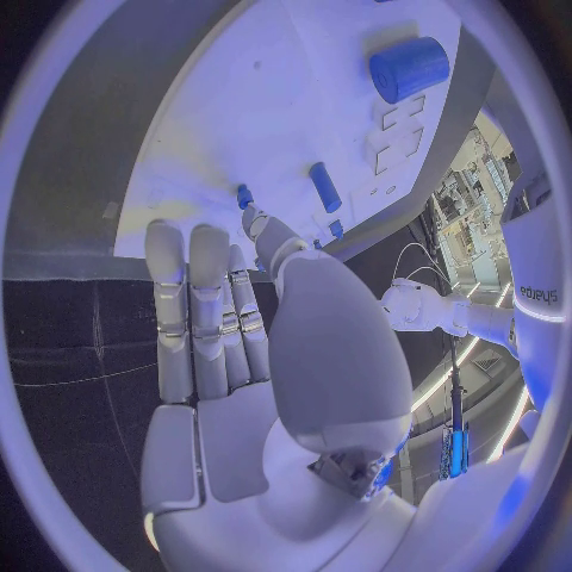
From the camera's viewpoint, the farther of the point at (163,136) and the peg @ (324,186) is the peg @ (324,186).
Relative to the point at (249,256), the point at (372,252) is further back by 426 millimetres.
From the lens, the point at (161,135) is about 69 millimetres away.
Of the point at (399,221) and the point at (303,130), the shallower in depth is the point at (303,130).
From where the picture was taken, the point at (232,162) is about 115 millimetres away.
